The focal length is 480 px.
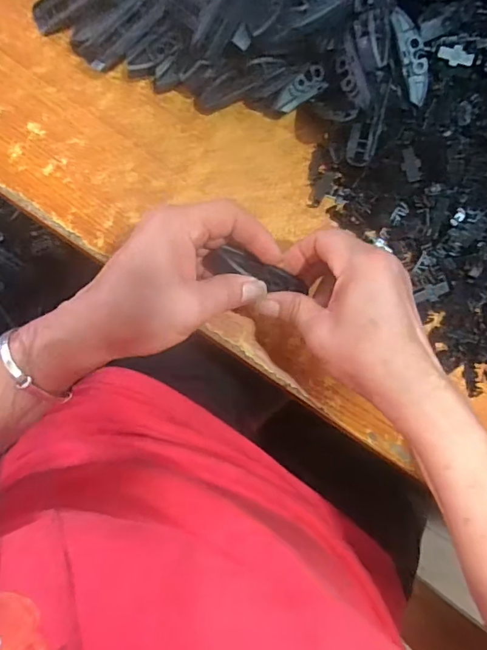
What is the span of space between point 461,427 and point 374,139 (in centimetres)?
22.6

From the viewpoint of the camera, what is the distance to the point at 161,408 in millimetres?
449

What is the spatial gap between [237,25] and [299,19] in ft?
0.150

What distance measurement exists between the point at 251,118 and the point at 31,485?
32.5 cm

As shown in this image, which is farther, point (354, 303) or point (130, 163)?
point (130, 163)

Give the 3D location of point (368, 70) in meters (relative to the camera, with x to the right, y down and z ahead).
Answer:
(0.090, -0.183, 0.347)

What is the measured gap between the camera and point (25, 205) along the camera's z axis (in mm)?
359

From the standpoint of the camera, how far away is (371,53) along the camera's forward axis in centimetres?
34.1

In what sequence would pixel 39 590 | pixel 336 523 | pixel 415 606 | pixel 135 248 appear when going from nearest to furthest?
pixel 39 590, pixel 135 248, pixel 336 523, pixel 415 606

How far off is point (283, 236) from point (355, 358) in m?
0.148

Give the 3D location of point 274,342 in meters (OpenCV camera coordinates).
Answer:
(0.024, 0.014, 0.370)

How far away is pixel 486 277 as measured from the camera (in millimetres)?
380

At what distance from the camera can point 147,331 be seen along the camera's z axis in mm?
270

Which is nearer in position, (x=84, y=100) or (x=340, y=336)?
(x=340, y=336)

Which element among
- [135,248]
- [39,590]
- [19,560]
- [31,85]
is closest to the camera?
[39,590]

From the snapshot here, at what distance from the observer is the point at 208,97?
1.237ft

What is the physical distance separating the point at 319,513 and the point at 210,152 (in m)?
0.317

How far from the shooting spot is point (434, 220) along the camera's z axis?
37.5 centimetres

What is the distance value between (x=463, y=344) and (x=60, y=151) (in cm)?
35.3

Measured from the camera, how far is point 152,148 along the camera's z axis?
0.381 m

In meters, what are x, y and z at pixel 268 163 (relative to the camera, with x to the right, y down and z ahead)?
(0.021, -0.133, 0.396)

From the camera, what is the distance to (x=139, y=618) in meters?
0.206

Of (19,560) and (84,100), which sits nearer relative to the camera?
(19,560)
